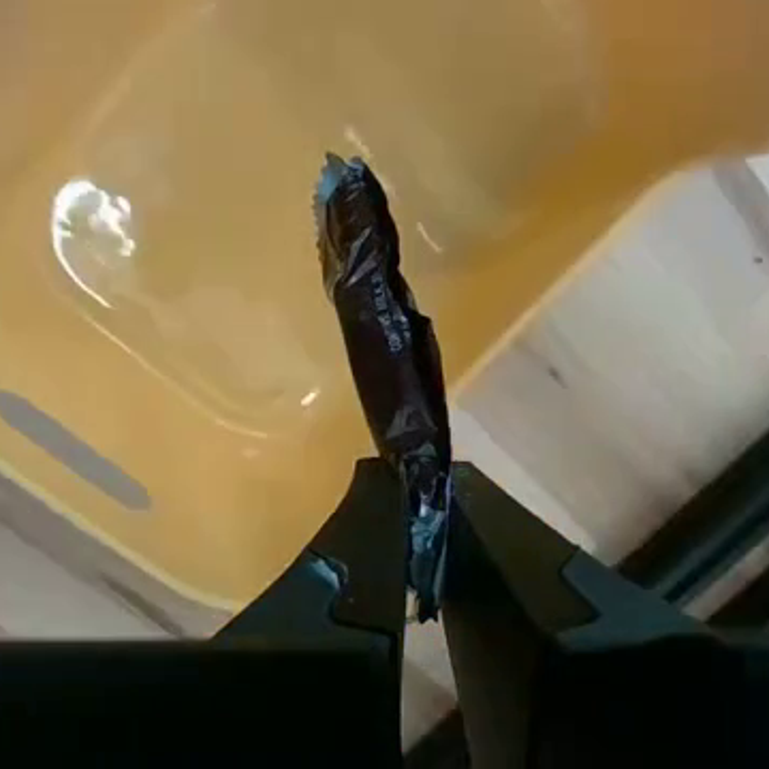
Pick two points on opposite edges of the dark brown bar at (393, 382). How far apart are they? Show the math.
Actual span ≈ 1.3 cm
Edges: (360, 392), (440, 370)
Span in the image = √((440 − 360)² + (392 − 370)²) = 83 px
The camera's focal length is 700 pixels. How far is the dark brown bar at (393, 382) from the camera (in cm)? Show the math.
Depth = focal length × actual span / span in the image = 700 × 1.3 / 83 = 11.0 cm
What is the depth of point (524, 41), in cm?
21.3
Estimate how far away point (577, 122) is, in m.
0.221
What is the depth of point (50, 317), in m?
0.208
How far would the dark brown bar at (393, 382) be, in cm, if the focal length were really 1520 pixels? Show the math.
Depth = focal length × actual span / span in the image = 1520 × 1.3 / 83 = 23.8 cm
